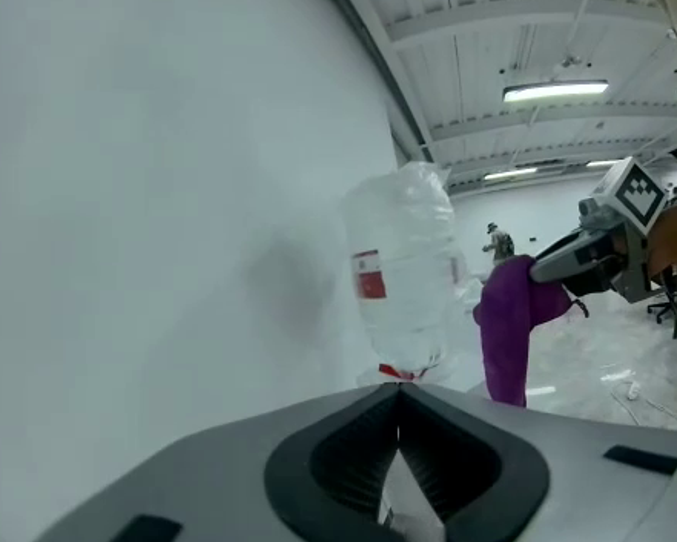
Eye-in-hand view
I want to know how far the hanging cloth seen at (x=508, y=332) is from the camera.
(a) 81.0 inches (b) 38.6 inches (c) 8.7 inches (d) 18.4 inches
c
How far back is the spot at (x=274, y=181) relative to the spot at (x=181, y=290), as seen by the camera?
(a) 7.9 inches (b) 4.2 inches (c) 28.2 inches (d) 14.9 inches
a
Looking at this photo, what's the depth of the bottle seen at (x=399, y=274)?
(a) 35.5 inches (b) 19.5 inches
b
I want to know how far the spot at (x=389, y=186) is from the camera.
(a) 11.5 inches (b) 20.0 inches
b
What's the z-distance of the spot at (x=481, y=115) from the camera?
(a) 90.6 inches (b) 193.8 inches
a
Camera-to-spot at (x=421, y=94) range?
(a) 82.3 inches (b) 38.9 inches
a
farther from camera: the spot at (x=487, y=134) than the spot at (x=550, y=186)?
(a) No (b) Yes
a
